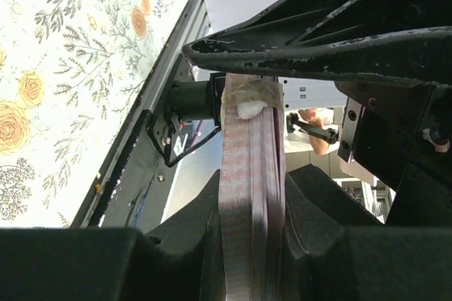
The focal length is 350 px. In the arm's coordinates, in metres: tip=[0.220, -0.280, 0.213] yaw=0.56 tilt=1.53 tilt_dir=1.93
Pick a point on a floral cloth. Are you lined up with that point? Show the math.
Floral cloth: pixel (73, 9)
Where the gripper would land if lowered vertically: (254, 172)
Gap right in the picture ≈ 0.069 m (as if seen from straight overhead; perspective puts the point's pixel left of the landing spot)
Gap up in the picture ≈ 0.214 m
Picture right, in the arm's axes = (cos(yaw), sin(yaw)) = (cos(0.56), sin(0.56)) = (0.847, 0.531)
Picture up, in the arm's axes = (-sin(yaw), cos(yaw)) = (-0.531, 0.847)
Move = gap right × picture right + gap up × picture up = 0.069 × (0.847, 0.531) + 0.214 × (-0.531, 0.847) = (-0.055, 0.218) m
Target = tip + move = (0.220, -0.280) + (-0.055, 0.218) = (0.165, -0.062) m
Distance to move = √((-0.055)² + 0.218²) = 0.225 m
Lined up (within 0.02 m)? 0.225 ≥ 0.02, so no
